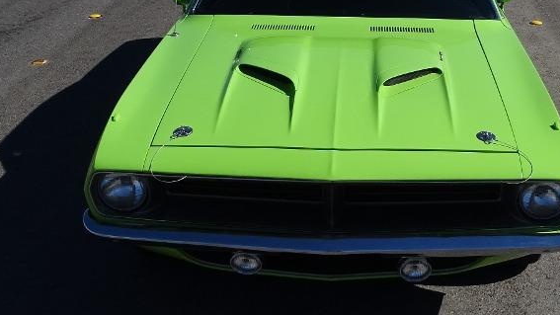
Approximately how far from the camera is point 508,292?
3790 millimetres

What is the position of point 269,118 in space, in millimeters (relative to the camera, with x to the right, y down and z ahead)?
(-43, -170, 3383)

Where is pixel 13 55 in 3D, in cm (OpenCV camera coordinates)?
(-236, -92, 723)

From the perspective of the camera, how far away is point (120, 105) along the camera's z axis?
12.0 ft

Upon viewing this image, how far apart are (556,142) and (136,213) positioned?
5.76ft

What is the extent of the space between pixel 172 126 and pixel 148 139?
120mm

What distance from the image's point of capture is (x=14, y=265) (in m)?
4.11

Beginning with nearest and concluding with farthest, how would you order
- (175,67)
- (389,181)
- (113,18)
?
(389,181) → (175,67) → (113,18)

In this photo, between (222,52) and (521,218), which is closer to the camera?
(521,218)

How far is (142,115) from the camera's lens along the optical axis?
3.55 m

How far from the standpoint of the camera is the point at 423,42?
3.99 m

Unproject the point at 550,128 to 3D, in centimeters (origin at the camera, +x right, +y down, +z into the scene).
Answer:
(117, -12, 335)

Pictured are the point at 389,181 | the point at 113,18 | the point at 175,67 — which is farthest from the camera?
the point at 113,18

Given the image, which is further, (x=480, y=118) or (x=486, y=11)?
(x=486, y=11)

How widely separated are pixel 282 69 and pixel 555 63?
3809mm

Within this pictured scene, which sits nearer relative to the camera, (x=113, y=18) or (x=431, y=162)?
(x=431, y=162)

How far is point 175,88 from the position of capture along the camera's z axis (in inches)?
147

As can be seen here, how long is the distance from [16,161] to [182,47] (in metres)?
1.68

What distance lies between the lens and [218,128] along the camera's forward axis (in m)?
3.34

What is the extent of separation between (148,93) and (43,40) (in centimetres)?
429

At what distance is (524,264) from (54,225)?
96.9 inches

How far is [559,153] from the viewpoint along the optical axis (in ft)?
10.4

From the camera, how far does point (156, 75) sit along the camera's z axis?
3.89m
